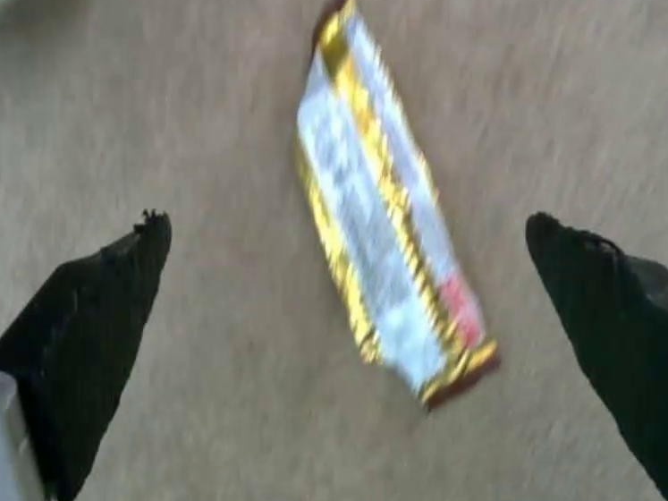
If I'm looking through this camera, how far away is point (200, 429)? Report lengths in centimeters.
28.0 cm
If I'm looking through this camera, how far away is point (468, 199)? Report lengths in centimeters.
28.3 cm
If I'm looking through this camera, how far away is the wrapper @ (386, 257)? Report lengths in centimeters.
26.3 cm
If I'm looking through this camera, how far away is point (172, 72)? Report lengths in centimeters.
31.5 cm
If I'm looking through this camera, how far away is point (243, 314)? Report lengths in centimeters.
28.7 cm
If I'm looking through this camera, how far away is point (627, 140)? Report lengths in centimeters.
27.8 cm
